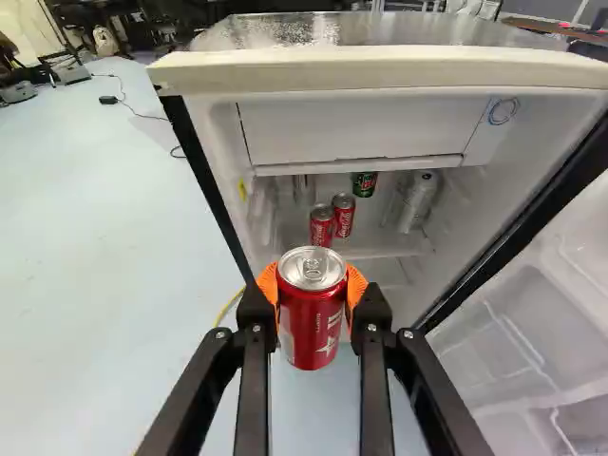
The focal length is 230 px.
How much farther the spot at (485,111) is than the open fridge at (381,72) from the camera: 11.6cm.
The range from the camera to the spot at (508,277) is 31.5cm.
The range from the camera to the spot at (258,330) is 12.4cm.
